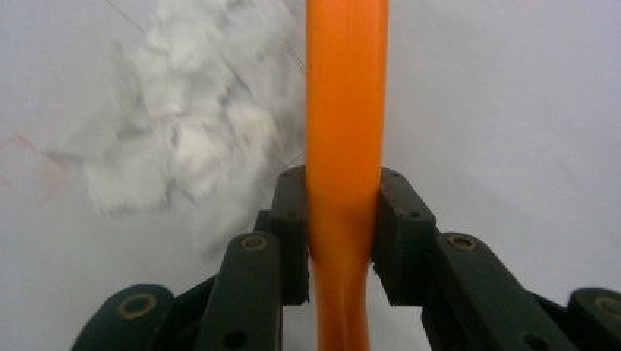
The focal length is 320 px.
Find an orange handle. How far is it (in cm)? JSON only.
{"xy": [346, 22], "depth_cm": 8.0}
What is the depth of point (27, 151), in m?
0.176
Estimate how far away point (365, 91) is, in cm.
8.4
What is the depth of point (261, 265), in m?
0.064
